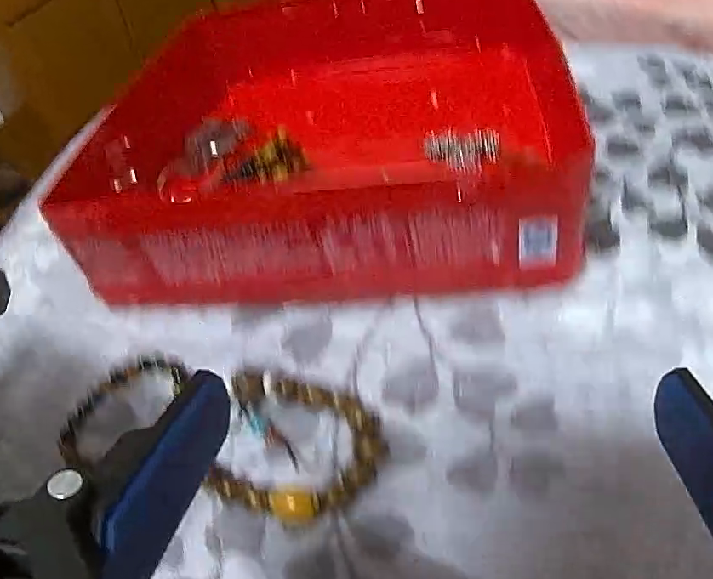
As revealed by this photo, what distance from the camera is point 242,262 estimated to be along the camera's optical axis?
214 millimetres

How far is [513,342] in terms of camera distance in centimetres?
19.8

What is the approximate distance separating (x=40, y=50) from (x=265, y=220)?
1.508 m

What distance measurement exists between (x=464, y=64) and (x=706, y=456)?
33.1 centimetres

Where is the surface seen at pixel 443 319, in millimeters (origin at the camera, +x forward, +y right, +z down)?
(213, 36, 12)

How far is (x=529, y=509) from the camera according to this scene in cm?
15.6

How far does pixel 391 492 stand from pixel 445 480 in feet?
0.062

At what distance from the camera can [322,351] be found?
217 mm

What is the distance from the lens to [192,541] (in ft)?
0.572

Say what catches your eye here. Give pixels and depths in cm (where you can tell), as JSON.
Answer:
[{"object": "darker bracelet", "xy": [135, 369]}, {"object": "red box", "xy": [314, 253], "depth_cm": 20.5}, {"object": "yellow bead", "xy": [293, 502], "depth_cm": 16.8}]

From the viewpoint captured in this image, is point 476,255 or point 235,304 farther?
point 235,304

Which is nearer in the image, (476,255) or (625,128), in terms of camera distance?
(476,255)

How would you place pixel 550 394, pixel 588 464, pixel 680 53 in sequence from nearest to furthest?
1. pixel 588 464
2. pixel 550 394
3. pixel 680 53

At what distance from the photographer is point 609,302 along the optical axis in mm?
198

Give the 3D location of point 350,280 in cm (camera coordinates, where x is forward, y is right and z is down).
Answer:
(21.5, -0.3, -0.4)

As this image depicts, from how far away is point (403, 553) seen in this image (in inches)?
6.19

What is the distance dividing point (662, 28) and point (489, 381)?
1.933 ft

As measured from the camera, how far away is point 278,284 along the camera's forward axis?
223 millimetres
